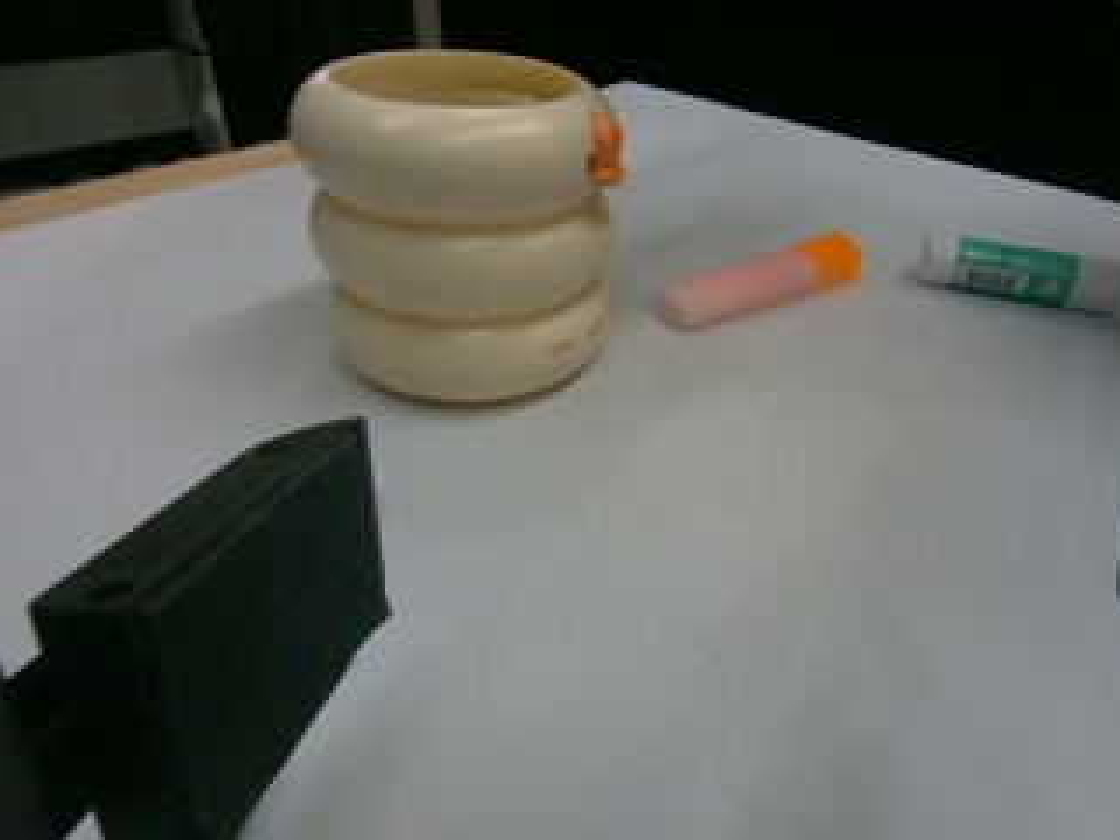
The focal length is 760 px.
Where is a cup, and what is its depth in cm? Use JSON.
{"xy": [453, 218], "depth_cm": 22.3}
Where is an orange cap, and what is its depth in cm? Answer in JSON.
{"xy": [827, 257], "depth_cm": 36.8}
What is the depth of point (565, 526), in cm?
22.3
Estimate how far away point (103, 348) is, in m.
0.274
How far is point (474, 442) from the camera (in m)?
0.250
